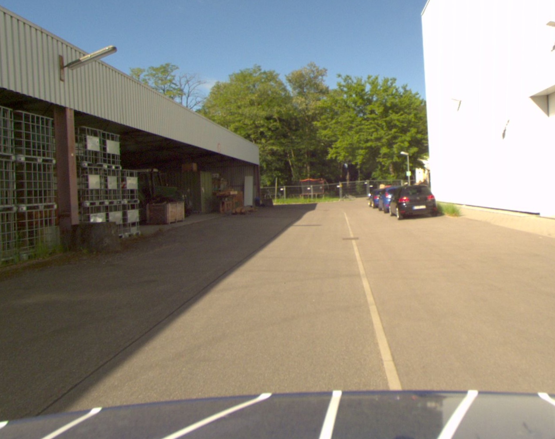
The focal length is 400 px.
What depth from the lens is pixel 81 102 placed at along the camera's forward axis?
12156 mm

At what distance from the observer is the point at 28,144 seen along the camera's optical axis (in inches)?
413

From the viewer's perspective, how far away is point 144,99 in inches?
622

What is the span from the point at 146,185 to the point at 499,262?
20309mm

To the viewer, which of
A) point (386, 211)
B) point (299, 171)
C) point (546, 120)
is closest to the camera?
point (546, 120)

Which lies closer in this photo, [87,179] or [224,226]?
[87,179]

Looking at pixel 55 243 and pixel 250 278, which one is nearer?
pixel 250 278

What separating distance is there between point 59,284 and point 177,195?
51.8ft

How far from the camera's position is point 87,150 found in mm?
12431

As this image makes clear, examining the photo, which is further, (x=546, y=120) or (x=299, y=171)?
(x=299, y=171)

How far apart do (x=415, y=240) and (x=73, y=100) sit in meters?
10.4

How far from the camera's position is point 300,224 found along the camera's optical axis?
1824 cm

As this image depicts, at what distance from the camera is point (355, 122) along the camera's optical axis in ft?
148

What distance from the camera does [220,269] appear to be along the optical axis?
28.9 feet

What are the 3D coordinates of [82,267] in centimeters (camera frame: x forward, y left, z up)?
(1007, 431, -105)

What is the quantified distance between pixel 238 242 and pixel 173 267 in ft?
12.6

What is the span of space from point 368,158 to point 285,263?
41.7 meters

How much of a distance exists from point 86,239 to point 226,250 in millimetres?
3524

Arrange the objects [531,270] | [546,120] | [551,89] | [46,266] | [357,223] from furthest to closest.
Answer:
[357,223] → [546,120] → [551,89] → [46,266] → [531,270]

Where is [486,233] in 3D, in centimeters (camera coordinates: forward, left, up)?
(1130, -632, -43)

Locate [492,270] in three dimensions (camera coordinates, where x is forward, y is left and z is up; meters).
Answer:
(6.92, -3.98, -0.94)

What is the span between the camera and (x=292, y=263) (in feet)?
30.6

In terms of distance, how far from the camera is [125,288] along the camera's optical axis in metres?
7.68
